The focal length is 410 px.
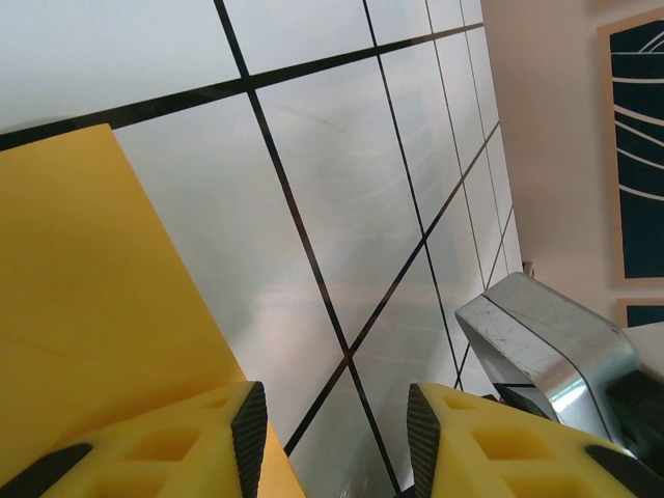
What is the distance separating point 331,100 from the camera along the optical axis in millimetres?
157

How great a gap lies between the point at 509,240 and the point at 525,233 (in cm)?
14.4

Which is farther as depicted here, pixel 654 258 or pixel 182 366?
pixel 654 258

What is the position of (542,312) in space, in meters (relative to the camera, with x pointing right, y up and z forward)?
(0.053, -0.015, 0.102)

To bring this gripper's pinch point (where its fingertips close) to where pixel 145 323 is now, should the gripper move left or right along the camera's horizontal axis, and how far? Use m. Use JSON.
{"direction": "left", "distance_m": 0.040}

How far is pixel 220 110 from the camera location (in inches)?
4.29

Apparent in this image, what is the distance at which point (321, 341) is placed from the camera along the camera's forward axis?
0.14 meters

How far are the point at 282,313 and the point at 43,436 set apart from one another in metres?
0.07

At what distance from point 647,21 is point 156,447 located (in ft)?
1.88

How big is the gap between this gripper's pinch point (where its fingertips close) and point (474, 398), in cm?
3.1

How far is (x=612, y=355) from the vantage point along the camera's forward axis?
86 mm

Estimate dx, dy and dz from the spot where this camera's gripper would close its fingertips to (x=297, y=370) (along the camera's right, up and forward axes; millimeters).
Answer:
(-12, -3, 35)

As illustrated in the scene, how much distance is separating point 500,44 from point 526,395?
48.9 cm

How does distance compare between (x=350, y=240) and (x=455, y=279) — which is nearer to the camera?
(x=350, y=240)

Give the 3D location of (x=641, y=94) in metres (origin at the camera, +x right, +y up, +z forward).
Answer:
(0.346, 0.174, 0.451)

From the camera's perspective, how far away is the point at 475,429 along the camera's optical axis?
0.07 metres

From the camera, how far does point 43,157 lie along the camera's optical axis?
0.230 feet

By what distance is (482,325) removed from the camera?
0.358 ft

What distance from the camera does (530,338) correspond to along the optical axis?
9.7 centimetres

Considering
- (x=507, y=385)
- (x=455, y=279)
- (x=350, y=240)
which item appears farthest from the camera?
(x=455, y=279)

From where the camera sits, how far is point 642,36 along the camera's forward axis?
42.9cm

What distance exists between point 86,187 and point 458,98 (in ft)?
0.97

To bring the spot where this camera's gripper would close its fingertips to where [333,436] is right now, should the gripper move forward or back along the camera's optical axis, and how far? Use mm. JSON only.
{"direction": "forward", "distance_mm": 49}

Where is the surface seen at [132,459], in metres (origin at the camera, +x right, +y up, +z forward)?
(-0.030, -0.032, 0.062)

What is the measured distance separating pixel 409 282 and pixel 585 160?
0.42 metres

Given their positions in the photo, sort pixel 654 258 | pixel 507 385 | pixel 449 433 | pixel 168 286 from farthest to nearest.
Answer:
pixel 654 258, pixel 507 385, pixel 168 286, pixel 449 433

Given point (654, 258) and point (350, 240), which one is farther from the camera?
point (654, 258)
